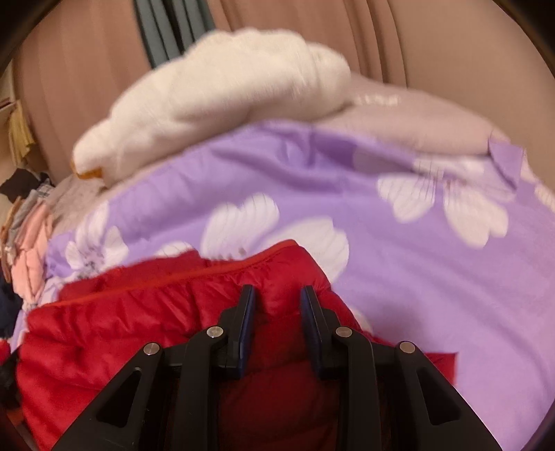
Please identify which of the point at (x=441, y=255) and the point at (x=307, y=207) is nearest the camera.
point at (x=441, y=255)
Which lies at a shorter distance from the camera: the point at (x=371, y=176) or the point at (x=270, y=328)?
point at (x=270, y=328)
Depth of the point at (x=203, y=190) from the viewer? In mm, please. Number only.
242
